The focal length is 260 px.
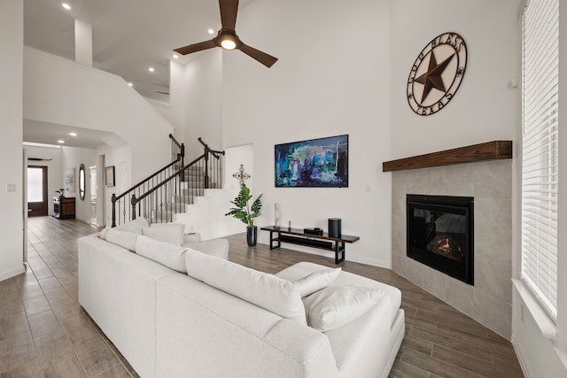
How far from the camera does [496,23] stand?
2.38 m

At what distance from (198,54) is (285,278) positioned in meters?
7.77

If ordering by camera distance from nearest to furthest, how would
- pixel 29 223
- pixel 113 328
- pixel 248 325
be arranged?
pixel 248 325 < pixel 113 328 < pixel 29 223

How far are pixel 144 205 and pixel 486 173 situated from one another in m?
6.33

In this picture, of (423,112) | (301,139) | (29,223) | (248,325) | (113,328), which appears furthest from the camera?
(29,223)

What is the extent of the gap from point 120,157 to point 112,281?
5897mm

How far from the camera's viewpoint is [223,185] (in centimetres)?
663

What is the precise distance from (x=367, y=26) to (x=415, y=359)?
177 inches

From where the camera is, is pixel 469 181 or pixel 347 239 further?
pixel 347 239

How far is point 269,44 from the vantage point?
5.51 metres

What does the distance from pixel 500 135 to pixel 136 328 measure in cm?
333

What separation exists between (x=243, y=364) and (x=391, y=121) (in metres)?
3.77

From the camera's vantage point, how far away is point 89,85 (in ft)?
17.9

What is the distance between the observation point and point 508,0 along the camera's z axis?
7.45 ft

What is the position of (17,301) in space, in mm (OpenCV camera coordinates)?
(-2939, 1242, 2852)

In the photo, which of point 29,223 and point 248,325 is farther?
point 29,223

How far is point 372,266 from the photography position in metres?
4.09

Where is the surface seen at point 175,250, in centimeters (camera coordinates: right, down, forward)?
(-76, 43, 182)

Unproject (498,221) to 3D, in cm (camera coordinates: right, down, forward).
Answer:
(192, 29, 230)

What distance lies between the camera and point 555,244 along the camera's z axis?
5.03 ft

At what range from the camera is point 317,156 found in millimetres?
4777

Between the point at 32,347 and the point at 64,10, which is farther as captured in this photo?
the point at 64,10

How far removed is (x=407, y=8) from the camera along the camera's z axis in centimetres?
353
